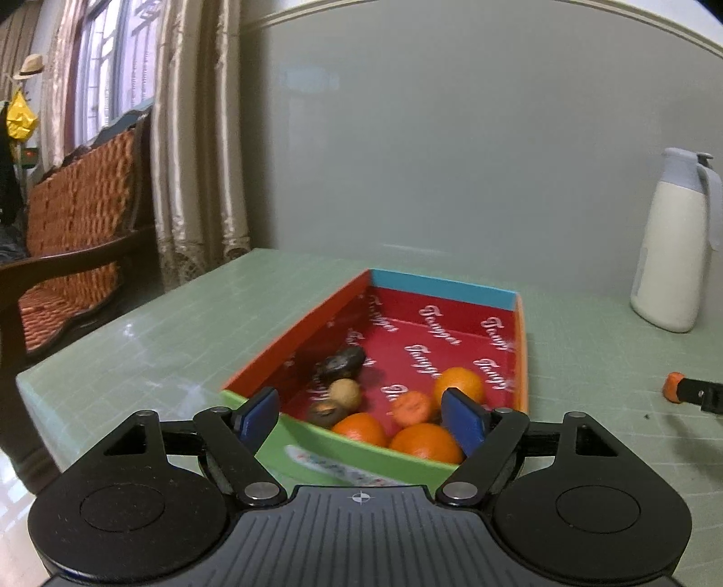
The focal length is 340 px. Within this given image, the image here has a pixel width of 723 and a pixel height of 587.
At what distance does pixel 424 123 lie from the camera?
0.515 m

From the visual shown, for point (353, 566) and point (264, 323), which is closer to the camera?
point (353, 566)

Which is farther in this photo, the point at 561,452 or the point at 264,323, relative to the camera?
the point at 264,323

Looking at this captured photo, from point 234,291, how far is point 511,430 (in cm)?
45.2

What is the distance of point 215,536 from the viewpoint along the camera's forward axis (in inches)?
1.76

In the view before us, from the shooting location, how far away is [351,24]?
0.477 metres

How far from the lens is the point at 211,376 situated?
286 mm

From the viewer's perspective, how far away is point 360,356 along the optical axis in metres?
0.264

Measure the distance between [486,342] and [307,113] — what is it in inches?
21.80

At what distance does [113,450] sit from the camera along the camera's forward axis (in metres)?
0.067

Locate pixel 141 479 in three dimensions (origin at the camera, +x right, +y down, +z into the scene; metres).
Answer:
(-0.048, 0.036, 0.055)

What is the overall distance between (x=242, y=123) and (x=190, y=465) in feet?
2.388

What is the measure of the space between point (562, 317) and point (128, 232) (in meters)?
0.875

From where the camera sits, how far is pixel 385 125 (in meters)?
0.544

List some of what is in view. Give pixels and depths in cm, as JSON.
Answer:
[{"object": "open box", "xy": [452, 291], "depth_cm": 34.9}, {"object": "wooden chair", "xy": [77, 217], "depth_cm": 80.1}]

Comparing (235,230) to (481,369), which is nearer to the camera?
(481,369)

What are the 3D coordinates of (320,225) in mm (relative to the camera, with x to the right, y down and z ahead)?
(-83, -178, 676)

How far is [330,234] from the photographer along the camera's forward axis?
674 mm
